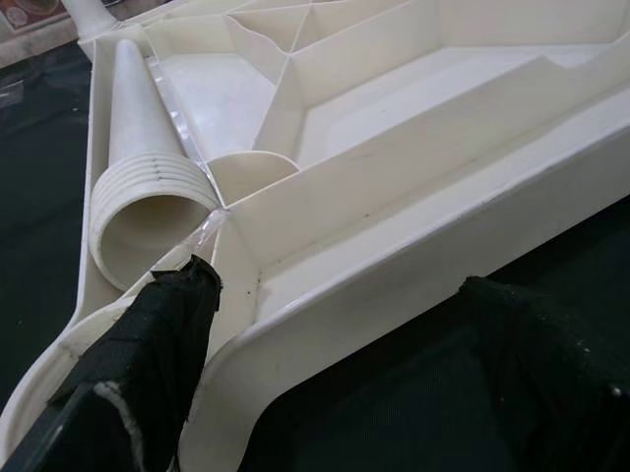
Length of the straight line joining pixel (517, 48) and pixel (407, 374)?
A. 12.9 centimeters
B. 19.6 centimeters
B

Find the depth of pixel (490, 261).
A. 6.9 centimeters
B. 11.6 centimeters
B

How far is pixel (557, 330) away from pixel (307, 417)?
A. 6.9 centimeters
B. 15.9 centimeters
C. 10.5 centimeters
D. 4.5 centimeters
A

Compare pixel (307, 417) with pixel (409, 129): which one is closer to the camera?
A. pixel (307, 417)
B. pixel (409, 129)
A

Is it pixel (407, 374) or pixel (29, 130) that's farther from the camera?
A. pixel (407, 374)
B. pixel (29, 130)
B

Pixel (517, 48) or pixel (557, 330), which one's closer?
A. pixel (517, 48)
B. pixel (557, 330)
B

